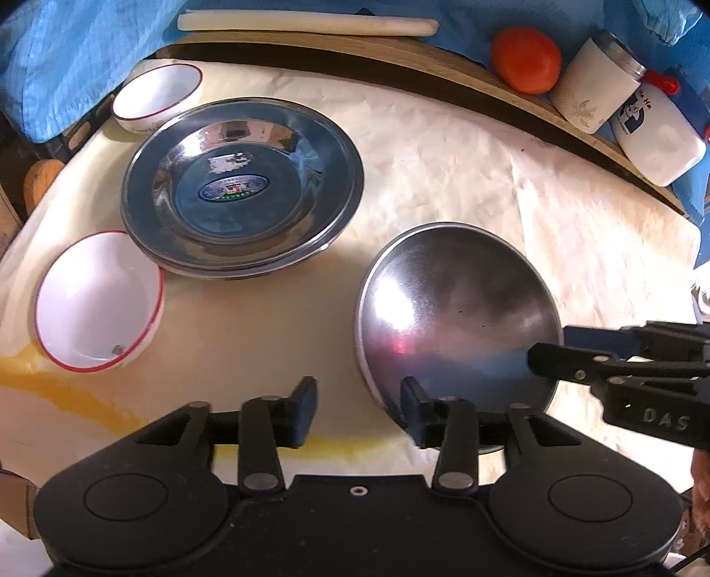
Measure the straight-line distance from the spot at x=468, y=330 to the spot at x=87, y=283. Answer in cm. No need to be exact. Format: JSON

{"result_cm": 23}

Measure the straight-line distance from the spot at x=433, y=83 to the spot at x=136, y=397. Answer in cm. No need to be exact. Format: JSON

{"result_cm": 35}

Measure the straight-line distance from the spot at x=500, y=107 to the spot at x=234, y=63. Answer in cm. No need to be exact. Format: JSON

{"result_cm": 27}

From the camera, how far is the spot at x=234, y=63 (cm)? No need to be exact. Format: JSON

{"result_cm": 25}

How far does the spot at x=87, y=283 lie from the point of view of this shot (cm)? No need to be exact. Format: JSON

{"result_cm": 16}

